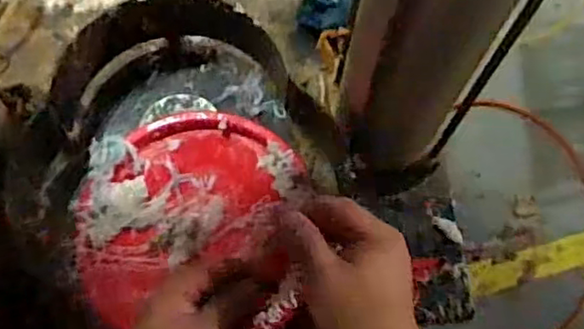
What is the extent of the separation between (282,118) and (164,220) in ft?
0.683

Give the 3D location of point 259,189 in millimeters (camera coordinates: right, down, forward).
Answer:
(-42, 32, 797)

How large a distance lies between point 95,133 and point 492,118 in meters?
0.619

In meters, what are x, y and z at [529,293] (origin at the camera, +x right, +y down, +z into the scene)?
(0.361, 0.197, 0.971)

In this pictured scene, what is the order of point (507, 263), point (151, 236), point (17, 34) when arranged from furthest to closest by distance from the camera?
point (507, 263)
point (17, 34)
point (151, 236)

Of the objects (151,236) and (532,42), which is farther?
(532,42)

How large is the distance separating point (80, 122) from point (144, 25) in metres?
0.151

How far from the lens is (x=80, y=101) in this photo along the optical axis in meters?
0.809

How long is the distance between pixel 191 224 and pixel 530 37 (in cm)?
62.9

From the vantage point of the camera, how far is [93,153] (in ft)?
2.600

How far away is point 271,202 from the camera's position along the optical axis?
792 mm

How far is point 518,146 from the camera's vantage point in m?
1.043

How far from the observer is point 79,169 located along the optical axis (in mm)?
816

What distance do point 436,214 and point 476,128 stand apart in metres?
0.267

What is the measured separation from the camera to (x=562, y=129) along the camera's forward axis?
3.447 ft

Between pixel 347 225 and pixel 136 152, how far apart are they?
432 mm

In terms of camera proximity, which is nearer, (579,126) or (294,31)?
(294,31)

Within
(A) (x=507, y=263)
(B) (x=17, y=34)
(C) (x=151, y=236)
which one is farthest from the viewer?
(A) (x=507, y=263)

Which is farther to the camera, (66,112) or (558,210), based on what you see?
(558,210)

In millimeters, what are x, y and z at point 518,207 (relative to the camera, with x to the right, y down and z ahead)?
(362, 69, 1022)

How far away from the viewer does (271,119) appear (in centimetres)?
85.4

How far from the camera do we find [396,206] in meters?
0.824

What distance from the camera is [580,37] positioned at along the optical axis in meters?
1.049
